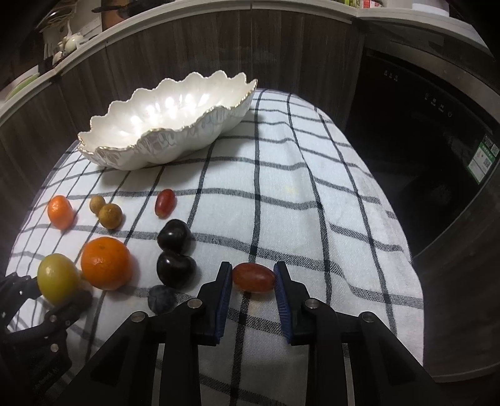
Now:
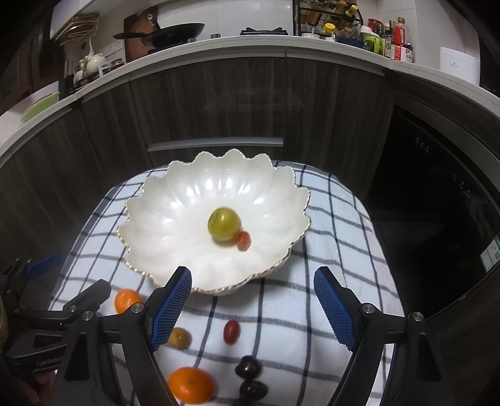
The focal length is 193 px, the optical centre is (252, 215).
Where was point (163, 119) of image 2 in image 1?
[136, 76]
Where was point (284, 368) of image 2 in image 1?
[224, 242]
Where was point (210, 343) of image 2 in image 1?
[143, 220]
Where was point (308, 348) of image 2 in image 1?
[256, 218]
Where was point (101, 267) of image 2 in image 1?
[63, 187]
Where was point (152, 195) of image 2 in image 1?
[115, 115]
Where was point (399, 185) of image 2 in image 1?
[373, 120]
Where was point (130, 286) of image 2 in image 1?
[84, 191]
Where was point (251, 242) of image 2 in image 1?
hidden
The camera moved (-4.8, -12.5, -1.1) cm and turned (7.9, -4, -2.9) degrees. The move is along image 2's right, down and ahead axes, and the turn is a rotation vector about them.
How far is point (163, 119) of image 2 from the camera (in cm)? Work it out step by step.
Match in image 1: (136, 76)
Lens distortion: too large to triangulate
Estimated depth ≈ 62.8 cm
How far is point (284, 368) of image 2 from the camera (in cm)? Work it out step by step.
Match in image 1: (224, 242)
Lens distortion: too large to triangulate
Estimated depth ≈ 16.0 cm
